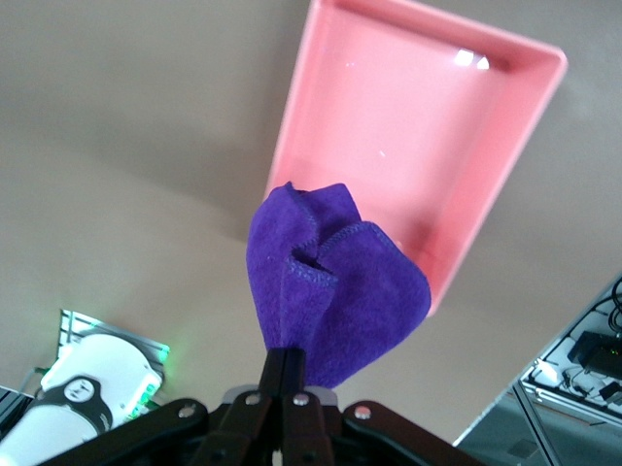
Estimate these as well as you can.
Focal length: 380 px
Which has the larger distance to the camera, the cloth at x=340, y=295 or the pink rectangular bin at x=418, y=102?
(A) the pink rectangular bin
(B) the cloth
(A)
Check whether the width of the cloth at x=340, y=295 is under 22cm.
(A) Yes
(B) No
(A)
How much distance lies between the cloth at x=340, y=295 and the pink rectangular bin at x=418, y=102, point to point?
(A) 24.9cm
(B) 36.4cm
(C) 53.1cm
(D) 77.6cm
(B)
